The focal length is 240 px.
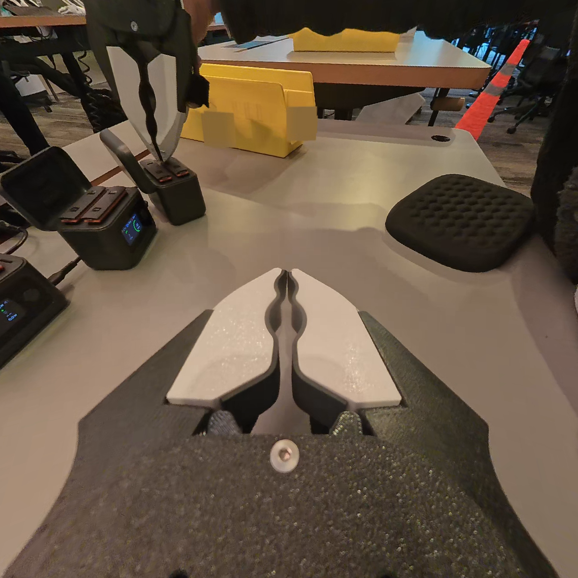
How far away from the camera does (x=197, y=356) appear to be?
0.07 meters

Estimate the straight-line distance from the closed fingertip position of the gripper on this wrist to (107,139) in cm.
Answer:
23.7

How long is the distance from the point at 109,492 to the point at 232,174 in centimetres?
40.8

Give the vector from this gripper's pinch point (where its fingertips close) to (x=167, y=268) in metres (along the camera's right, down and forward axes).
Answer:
(-0.120, -0.011, 0.099)

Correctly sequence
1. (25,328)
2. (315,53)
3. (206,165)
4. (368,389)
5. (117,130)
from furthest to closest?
(315,53) > (117,130) > (206,165) > (25,328) > (368,389)

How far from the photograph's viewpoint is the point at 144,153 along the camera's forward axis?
439 mm

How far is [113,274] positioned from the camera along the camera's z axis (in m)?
0.24

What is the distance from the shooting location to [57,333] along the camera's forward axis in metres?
0.19

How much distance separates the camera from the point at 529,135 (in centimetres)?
246.2

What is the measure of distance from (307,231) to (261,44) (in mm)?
944

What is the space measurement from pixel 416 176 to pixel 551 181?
0.17 metres

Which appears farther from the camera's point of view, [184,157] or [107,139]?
[184,157]

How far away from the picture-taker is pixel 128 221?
0.757 ft

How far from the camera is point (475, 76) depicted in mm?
466

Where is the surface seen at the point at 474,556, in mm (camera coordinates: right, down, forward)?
(29, 42, 38)

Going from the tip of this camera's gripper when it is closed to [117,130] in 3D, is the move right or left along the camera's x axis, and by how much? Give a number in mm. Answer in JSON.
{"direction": "left", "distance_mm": 367}

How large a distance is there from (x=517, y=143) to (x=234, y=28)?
10.710 ft

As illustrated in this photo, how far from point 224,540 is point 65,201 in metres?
0.30

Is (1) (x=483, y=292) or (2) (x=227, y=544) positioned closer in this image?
(2) (x=227, y=544)

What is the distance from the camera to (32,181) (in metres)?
0.20

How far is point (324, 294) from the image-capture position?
105 millimetres

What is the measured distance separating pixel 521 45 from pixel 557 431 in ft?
8.49

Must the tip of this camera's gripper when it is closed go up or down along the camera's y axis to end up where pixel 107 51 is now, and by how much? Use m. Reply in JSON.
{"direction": "up", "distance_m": 0.206}

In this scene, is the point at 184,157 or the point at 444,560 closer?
the point at 444,560

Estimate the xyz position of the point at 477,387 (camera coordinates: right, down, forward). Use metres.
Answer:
(0.129, 0.068, 0.166)

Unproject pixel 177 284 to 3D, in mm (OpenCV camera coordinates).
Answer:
(-106, -5, 229)

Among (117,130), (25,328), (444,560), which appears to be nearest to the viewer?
(444,560)
